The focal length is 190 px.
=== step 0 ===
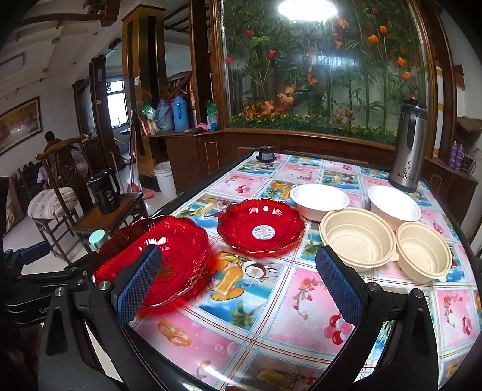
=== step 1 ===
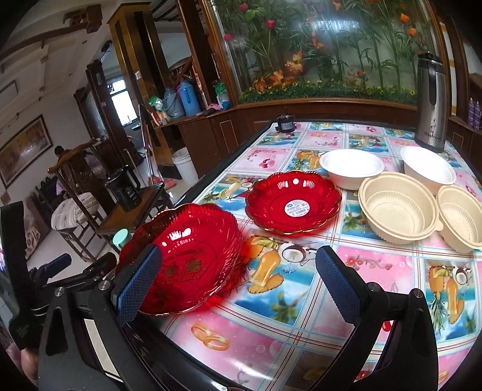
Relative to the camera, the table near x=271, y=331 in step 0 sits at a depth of 0.181 m.
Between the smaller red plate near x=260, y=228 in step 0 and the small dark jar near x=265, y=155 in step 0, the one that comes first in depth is the smaller red plate.
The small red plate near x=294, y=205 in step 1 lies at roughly 0.317 m from the camera.
